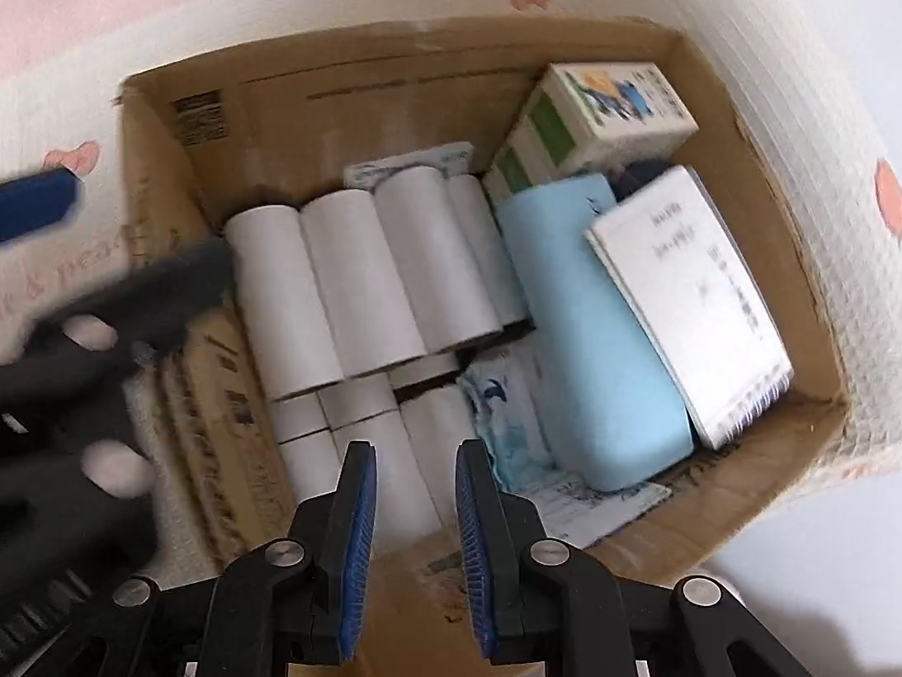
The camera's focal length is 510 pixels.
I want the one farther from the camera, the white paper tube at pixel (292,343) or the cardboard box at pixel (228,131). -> the white paper tube
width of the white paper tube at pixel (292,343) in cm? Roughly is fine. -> 4 centimetres
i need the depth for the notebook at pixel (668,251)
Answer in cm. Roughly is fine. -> 23 centimetres
